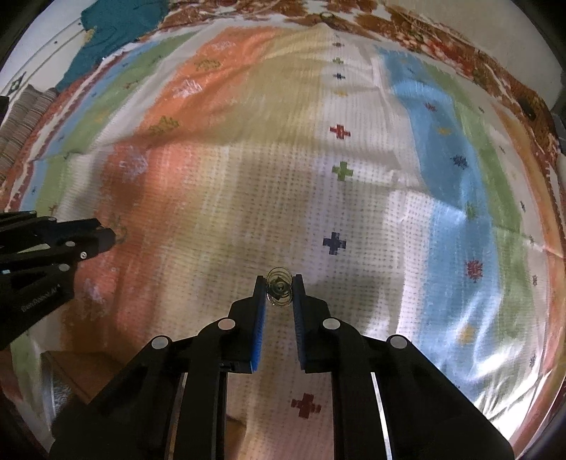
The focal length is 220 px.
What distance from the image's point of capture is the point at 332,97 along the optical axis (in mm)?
200

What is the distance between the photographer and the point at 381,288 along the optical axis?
132 mm

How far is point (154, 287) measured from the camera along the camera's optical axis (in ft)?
0.449

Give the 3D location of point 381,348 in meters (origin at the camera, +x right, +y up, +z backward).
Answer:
(0.037, -0.044, -0.067)

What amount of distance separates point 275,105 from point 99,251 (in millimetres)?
203

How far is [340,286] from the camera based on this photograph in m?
0.136

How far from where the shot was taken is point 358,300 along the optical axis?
0.429ft

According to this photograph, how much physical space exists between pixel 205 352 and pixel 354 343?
51 millimetres

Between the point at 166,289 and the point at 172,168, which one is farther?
the point at 172,168

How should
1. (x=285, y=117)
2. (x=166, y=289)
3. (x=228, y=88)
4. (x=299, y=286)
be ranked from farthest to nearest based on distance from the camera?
(x=228, y=88), (x=285, y=117), (x=166, y=289), (x=299, y=286)

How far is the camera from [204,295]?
136 mm

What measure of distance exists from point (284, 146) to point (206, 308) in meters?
0.134

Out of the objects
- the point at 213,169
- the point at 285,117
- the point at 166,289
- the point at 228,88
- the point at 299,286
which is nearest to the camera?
the point at 299,286

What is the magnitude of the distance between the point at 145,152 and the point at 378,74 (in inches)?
12.46

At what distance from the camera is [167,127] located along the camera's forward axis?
19.1 cm

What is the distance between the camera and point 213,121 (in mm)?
185

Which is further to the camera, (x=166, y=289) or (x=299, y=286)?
(x=166, y=289)

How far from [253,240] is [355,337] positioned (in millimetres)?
98

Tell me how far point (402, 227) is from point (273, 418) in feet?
0.534

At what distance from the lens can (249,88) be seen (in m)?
0.207

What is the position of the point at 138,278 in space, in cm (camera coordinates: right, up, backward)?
(-11.1, -3.6, -13.8)

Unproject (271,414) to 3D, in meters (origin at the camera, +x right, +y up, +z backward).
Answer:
(-0.007, -0.120, -0.105)

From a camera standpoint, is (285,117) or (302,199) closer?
(302,199)
